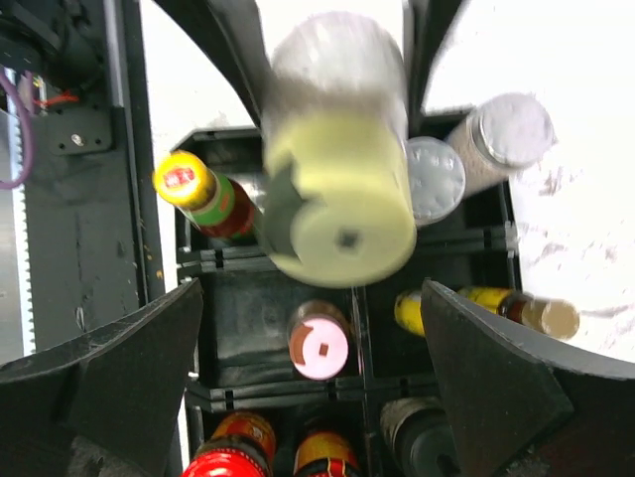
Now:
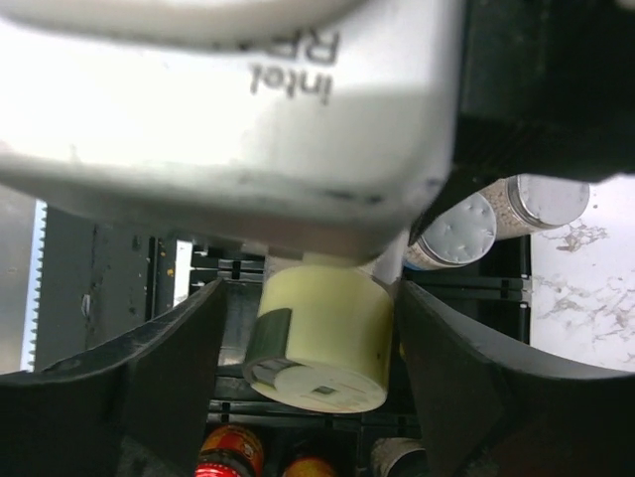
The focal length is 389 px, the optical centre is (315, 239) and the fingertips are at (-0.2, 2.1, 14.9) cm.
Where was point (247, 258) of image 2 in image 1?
[230, 245]
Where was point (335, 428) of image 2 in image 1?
[340, 400]
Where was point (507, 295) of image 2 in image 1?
[490, 244]
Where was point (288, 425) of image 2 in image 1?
[292, 403]
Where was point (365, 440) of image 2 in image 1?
[370, 406]
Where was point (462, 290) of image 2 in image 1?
[446, 246]
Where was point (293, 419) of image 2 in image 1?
[296, 397]
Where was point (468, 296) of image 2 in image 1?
[453, 251]
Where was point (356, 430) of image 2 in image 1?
[360, 398]
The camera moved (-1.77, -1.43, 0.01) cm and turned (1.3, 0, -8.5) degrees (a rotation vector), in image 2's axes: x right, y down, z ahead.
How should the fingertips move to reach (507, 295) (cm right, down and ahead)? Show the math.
Same point in image 1: (490, 244)
Lens distortion: small
Without the rotation = (490, 244) rotated by (-1.3, 0, 8.5) degrees = (487, 279)
Disparity in x = 487 - 507 = -20 px
Pixels from centre = 487 - 315 = 172 px
Depth = (focal length * move right - pixels from centre * move ahead) / disparity = (389 * (-1.77) - 172 * 0.01) / (-20) = (-688.53 - 1.72) / (-20) = -690.25 / (-20) = 34.5 cm
Right of the camera ≈ 17.2 cm
Down from the camera ≈ 5.0 cm
Offset = (right, down, depth) - fingertips = (17.2, 5.0, 34.5) - (-0.2, 2.1, 14.9) = (17.4, 2.9, 19.6) cm
Between the fingers? no
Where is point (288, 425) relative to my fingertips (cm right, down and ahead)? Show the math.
Same point in image 1: (292, 403)
Lens distortion: small
Without the rotation = (292, 403) rotated by (-1.3, 0, 8.5) degrees = (267, 408)
Disparity in x = 267 - 288 = -21 px
Pixels from centre = 267 - 315 = -48 px
Depth = (focal length * move right - pixels from centre * move ahead) / disparity = (389 * (-1.77) - (-48) * 0.01) / (-21) = (-688.53 - (-0.48)) / (-21) = -688.05 / (-21) = 32.8 cm
Right of the camera = (x - centre x) * depth / focal length = (288 - 315) * 32.8 / 389 = -2.3 cm
Down from the camera = (y - centre y) * depth / focal length = (425 - 239) * 32.8 / 389 = 15.7 cm
Offset = (right, down, depth) - fingertips = (-2.3, 15.7, 32.8) - (-0.2, 2.1, 14.9) = (-2.1, 13.6, 17.9) cm
Between the fingers? no
